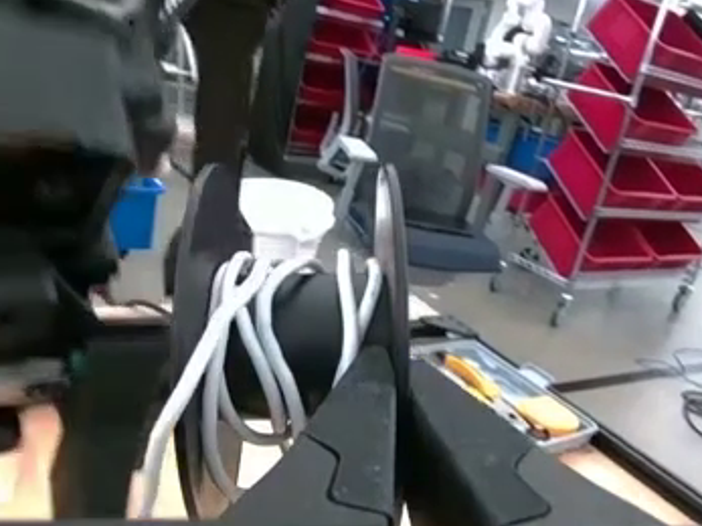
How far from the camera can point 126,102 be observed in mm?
149

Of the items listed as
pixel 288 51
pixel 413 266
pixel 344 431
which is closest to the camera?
pixel 344 431

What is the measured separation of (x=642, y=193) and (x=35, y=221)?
3435 mm

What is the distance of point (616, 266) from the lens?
333.3 centimetres

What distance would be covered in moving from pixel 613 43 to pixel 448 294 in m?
1.409

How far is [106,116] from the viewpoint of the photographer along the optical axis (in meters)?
0.144

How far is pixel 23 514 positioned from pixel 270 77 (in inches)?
174.52

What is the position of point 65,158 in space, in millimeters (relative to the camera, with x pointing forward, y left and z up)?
(143, 63, 23)

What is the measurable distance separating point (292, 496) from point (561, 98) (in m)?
3.630

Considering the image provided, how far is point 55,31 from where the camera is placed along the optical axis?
0.462 ft

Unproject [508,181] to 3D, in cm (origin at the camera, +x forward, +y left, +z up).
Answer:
(246.3, -58.6, 30.5)

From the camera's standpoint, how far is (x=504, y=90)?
3.500 meters

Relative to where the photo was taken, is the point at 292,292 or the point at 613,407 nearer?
the point at 292,292

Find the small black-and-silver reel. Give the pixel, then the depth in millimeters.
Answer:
(282, 340), 120 millimeters

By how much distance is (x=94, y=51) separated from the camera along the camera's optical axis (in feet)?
0.471

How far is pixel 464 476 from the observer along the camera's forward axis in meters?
0.067

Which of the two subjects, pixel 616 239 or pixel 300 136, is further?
pixel 300 136

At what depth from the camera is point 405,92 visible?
2.705 m
